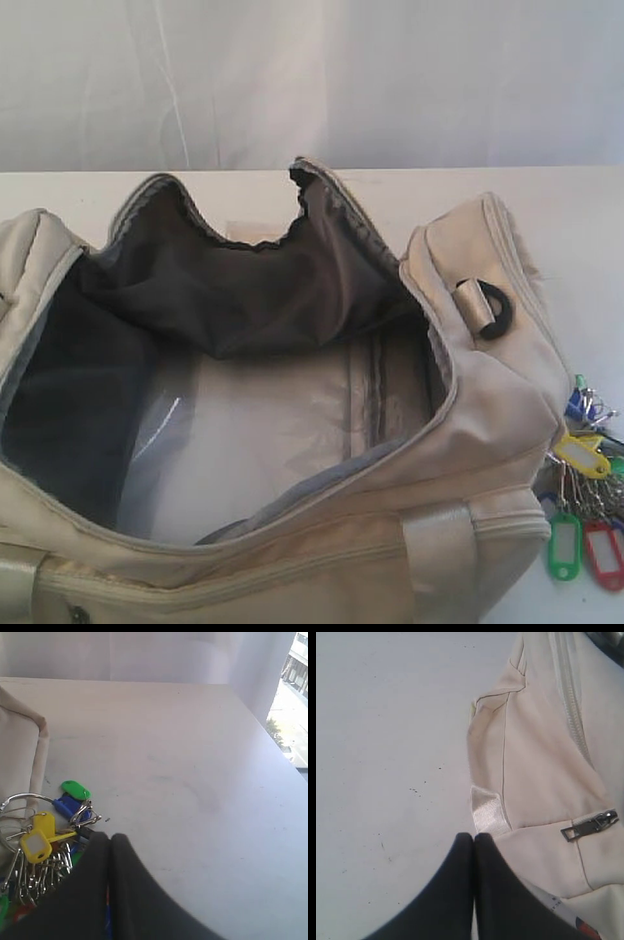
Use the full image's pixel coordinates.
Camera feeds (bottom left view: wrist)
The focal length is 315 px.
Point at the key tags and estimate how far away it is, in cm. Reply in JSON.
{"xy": [43, 844], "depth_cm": 27.7}
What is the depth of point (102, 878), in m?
0.086
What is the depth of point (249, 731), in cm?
53.0
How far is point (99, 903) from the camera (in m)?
0.073
